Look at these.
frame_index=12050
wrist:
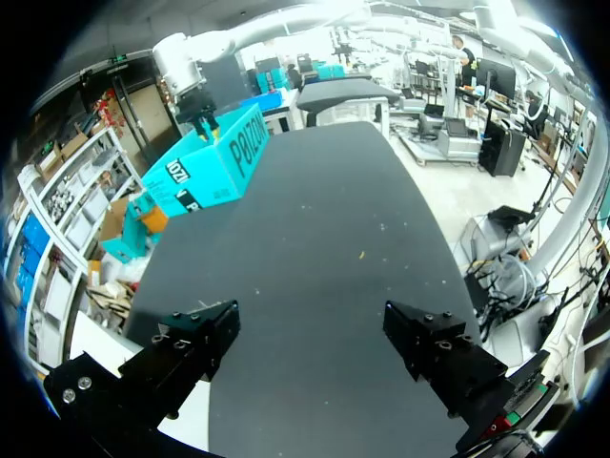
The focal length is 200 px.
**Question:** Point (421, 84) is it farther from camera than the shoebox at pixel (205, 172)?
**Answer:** yes

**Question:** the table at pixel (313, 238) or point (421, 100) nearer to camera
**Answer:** table at pixel (313, 238)

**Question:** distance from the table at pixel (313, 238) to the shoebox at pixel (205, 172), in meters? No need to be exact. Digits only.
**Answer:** 0.3

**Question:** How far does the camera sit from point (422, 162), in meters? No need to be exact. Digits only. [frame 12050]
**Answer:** 1.6

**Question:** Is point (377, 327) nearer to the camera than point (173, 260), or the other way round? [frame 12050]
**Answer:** point (377, 327)

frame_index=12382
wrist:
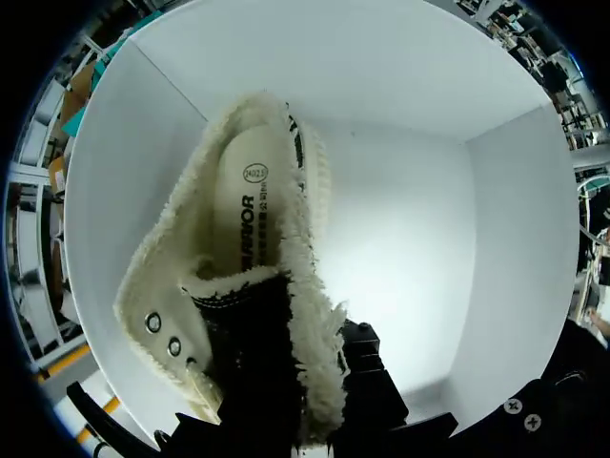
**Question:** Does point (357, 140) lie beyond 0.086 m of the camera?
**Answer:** yes

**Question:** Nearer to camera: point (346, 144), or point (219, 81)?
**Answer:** point (219, 81)

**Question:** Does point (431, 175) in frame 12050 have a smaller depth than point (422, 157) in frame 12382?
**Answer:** no

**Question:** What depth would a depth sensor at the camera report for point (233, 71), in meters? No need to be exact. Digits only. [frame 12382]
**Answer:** 0.1

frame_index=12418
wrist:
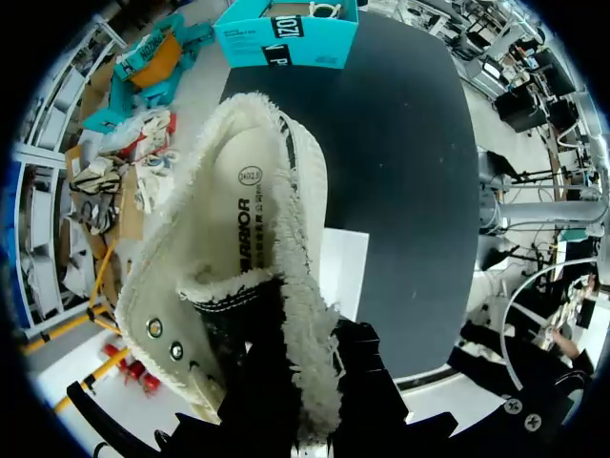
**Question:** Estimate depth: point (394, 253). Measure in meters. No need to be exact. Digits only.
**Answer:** 0.4

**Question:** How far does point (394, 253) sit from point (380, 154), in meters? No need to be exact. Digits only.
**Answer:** 0.2

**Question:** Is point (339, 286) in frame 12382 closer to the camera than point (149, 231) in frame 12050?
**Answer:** yes

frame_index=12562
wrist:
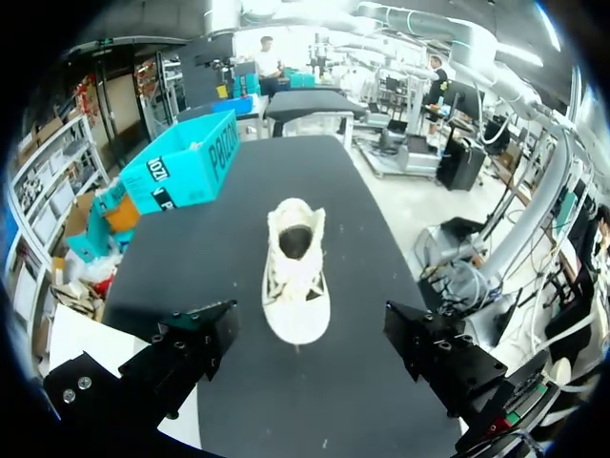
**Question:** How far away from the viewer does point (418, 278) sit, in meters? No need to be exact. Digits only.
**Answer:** 1.0

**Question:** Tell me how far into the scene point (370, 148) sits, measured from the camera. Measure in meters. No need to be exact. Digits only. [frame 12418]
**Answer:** 0.4

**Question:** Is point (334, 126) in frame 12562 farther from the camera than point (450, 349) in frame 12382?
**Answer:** yes

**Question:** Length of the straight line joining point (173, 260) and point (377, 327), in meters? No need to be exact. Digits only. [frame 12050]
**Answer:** 0.4

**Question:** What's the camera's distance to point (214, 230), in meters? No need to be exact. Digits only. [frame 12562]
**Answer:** 0.4

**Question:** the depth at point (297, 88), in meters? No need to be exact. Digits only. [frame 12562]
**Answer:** 2.3

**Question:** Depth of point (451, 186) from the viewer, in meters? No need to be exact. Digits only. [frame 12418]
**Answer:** 0.4

